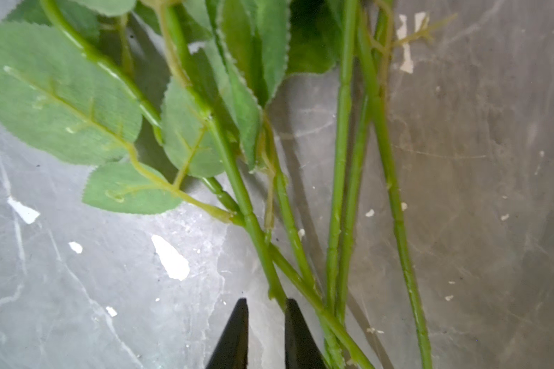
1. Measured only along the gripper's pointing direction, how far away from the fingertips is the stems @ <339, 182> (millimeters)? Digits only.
41
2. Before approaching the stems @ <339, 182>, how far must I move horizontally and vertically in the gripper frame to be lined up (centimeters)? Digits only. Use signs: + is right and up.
3.6, 3.3
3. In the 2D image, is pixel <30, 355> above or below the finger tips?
below
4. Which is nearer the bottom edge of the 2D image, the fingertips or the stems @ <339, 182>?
the fingertips
